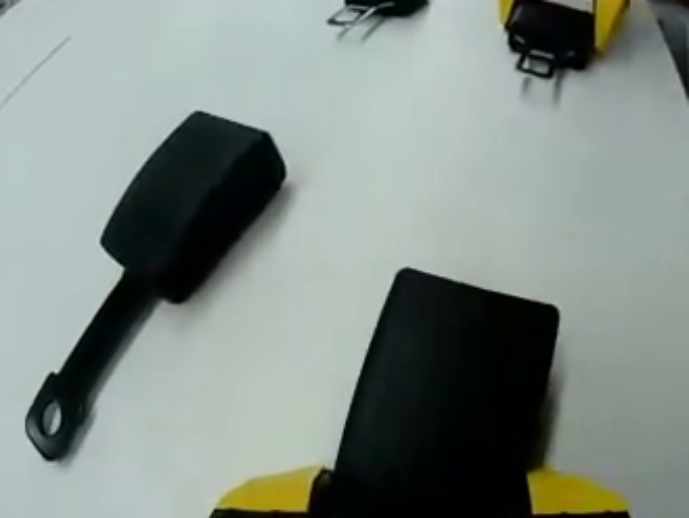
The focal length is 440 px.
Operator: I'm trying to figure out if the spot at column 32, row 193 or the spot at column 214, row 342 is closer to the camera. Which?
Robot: the spot at column 214, row 342
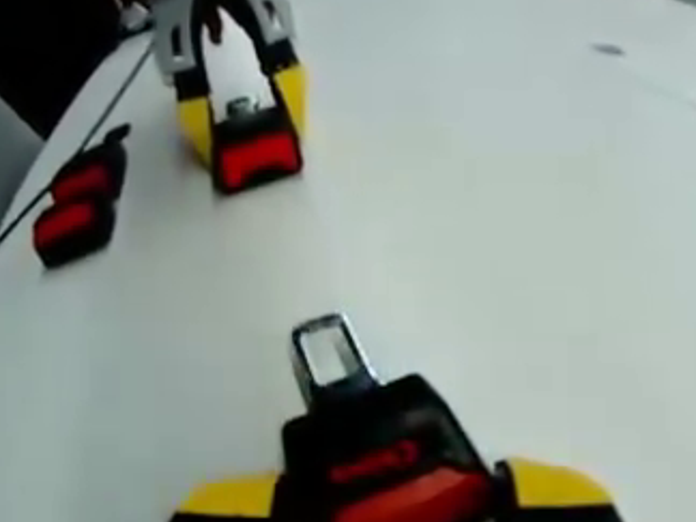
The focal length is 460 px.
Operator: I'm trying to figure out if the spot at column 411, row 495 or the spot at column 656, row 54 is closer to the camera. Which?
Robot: the spot at column 411, row 495
